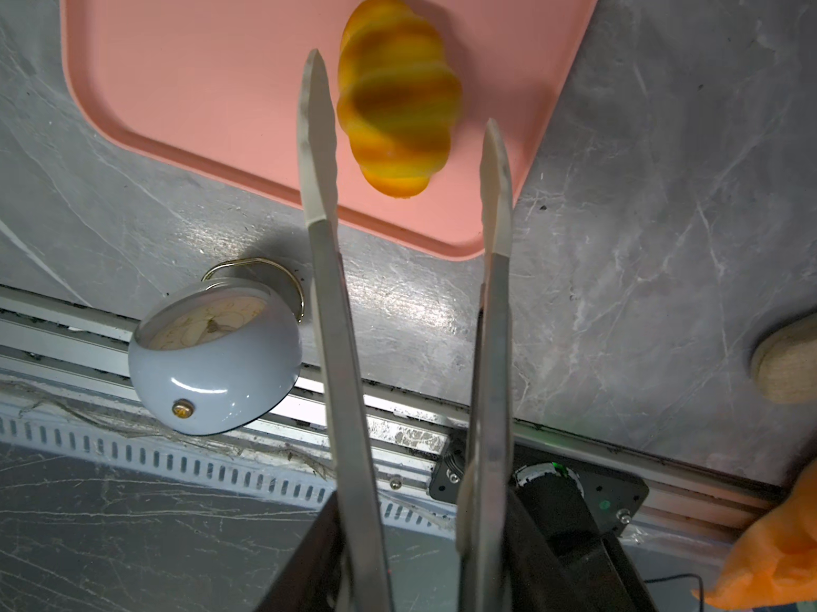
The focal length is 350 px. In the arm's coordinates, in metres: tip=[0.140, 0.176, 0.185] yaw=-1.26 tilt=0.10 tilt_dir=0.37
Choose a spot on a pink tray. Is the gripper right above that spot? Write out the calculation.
Pink tray: at (184, 73)
Spot straight below the gripper: (416, 284)
Error right in the picture ≈ -0.136 m
Error up in the picture ≈ 0.123 m
Picture right, in the arm's axes = (cos(yaw), sin(yaw)) = (cos(-1.26), sin(-1.26)) = (0.306, -0.952)
Picture up, in the arm's axes = (-sin(yaw), cos(yaw)) = (0.952, 0.306)
Move = error right × picture right + error up × picture up = -0.136 × (0.306, -0.952) + 0.123 × (0.952, 0.306) = (0.075, 0.167) m
New position = tip + move = (0.140, 0.176) + (0.075, 0.167) = (0.215, 0.343) m
Length of the move = √(0.075² + 0.167²) = 0.183 m
Lined up (within 0.02 m)? 0.183 ≥ 0.02, so no
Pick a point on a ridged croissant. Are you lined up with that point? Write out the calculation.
Ridged croissant: at (398, 108)
Spot straight below the gripper: (416, 284)
Error right in the picture ≈ -0.009 m
Error up in the picture ≈ 0.103 m
Picture right, in the arm's axes = (cos(yaw), sin(yaw)) = (cos(-1.26), sin(-1.26)) = (0.306, -0.952)
Picture up, in the arm's axes = (-sin(yaw), cos(yaw)) = (0.952, 0.306)
Move = error right × picture right + error up × picture up = -0.009 × (0.306, -0.952) + 0.103 × (0.952, 0.306) = (0.095, 0.040) m
New position = tip + move = (0.140, 0.176) + (0.095, 0.040) = (0.235, 0.216) m
Length of the move = √(0.095² + 0.040²) = 0.103 m
Lined up (within 0.02 m)? 0.103 ≥ 0.02, so no
